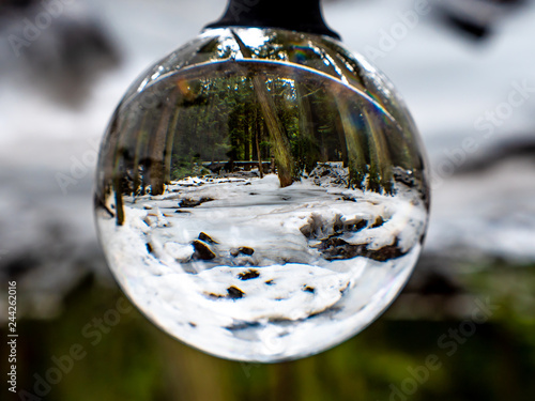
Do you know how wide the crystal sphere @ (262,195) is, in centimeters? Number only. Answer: 7.9
